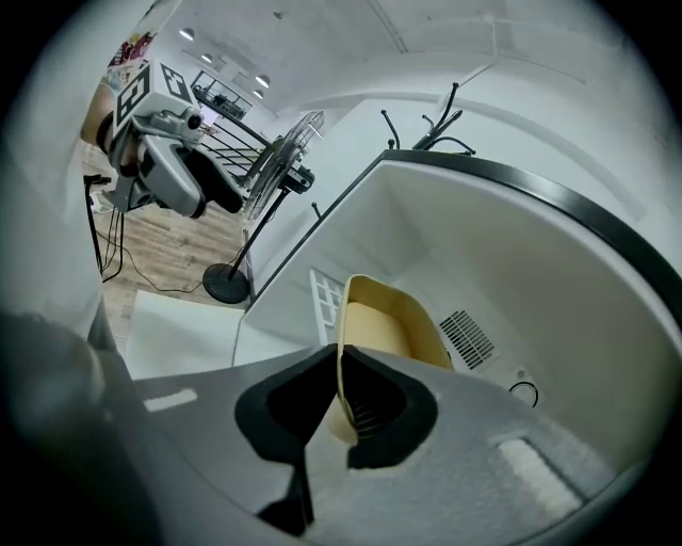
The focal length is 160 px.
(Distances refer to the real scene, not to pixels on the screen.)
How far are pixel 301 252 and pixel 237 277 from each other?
133.8 centimetres

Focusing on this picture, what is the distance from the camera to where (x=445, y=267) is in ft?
0.871

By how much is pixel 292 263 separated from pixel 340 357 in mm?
189

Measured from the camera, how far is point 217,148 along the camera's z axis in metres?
2.281

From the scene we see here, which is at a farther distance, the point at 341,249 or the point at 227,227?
the point at 227,227

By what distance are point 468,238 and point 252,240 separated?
119.4 cm

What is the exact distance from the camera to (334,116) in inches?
65.91

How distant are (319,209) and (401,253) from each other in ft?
2.829

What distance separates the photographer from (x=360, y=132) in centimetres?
105.8

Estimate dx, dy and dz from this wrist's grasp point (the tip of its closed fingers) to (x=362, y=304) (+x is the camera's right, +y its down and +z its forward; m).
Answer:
(0.035, -0.008, 0.085)

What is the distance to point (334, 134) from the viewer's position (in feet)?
4.312

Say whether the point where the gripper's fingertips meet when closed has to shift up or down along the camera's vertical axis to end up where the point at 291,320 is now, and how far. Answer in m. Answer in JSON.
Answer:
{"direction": "down", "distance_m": 0.063}

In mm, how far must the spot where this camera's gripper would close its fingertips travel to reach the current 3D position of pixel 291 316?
246

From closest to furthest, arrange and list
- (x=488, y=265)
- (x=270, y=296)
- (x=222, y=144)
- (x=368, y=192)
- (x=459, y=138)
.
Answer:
(x=488, y=265) < (x=368, y=192) < (x=270, y=296) < (x=459, y=138) < (x=222, y=144)

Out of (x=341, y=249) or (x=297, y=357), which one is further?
(x=341, y=249)

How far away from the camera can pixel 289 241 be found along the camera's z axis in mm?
1150

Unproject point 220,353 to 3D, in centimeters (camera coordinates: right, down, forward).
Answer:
(-25.8, 18.5, 27.5)

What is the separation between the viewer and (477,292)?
8.17 inches

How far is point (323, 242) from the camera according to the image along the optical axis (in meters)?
0.249

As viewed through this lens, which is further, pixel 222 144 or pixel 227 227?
pixel 222 144

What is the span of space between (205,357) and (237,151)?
12.417ft

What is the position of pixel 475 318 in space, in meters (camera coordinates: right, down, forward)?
(0.207, 0.078, 0.198)

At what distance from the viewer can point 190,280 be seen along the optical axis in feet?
3.171

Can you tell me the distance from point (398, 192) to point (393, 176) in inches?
1.13

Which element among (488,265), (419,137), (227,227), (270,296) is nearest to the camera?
(488,265)

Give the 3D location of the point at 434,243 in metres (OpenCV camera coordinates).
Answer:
(0.157, -0.039, 0.245)

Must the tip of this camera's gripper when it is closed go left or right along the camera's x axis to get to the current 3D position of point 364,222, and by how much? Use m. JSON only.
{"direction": "right", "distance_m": 0.045}
